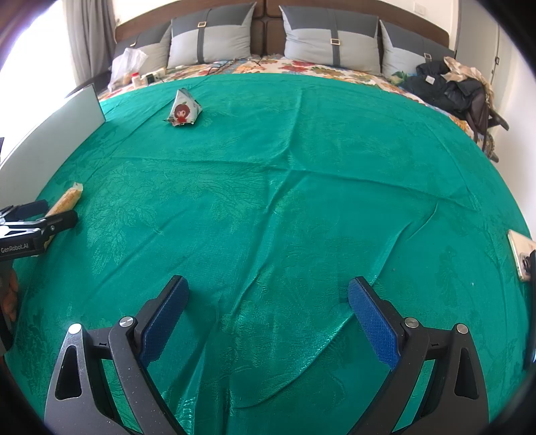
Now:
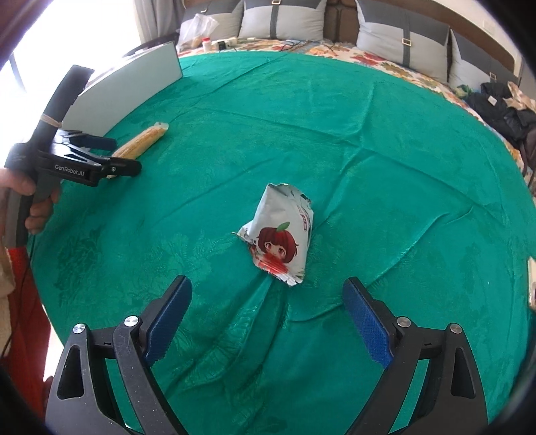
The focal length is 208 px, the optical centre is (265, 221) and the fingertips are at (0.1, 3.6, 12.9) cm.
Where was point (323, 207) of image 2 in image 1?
[250, 263]
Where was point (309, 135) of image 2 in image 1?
[227, 169]
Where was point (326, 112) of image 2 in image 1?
[247, 135]
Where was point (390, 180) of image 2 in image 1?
[331, 202]
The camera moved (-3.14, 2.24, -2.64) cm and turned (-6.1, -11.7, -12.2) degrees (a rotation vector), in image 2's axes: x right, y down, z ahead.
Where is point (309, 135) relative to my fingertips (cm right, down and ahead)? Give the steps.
Match in image 1: (227, 169)
Lens distortion: too large to triangulate
Depth ≈ 19.6 cm
Right of the camera ≈ 4.6 cm
Down from the camera ≈ -8.8 cm
Offset = (right, down, depth) − fingertips = (4.6, -8.8, 19.6) − (0.1, 3.6, 12.9) = (4.5, -12.4, 6.7) cm
Is that point where the fingertips would close? no
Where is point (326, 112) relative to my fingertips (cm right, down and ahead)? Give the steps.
Match in image 1: (247, 135)
Lens distortion: too large to triangulate
Depth ≈ 22.2 cm
Right of the camera ≈ 7.6 cm
Down from the camera ≈ -13.4 cm
Offset = (right, down, depth) − fingertips = (7.6, -13.4, 22.2) − (0.1, 3.6, 12.9) = (7.5, -17.0, 9.3) cm
Is that point where the fingertips would close? no
